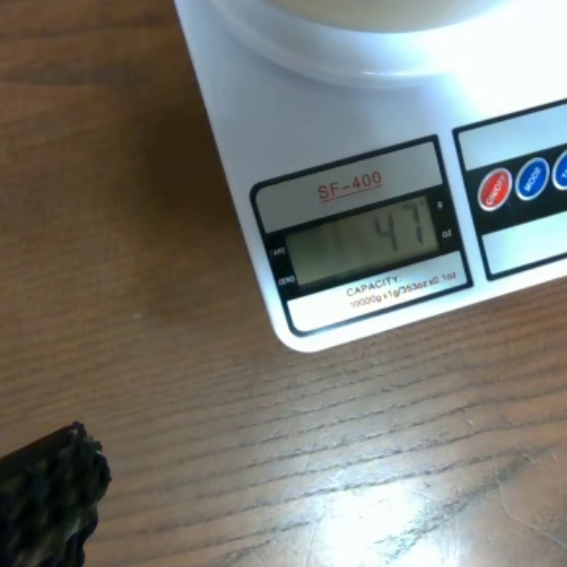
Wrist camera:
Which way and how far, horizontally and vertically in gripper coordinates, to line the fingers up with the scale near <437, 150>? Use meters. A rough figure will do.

The gripper should go 0.03 meters to the right and 0.04 meters up.

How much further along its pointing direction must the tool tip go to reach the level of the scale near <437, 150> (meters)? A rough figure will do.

About 0.11 meters along the axis.

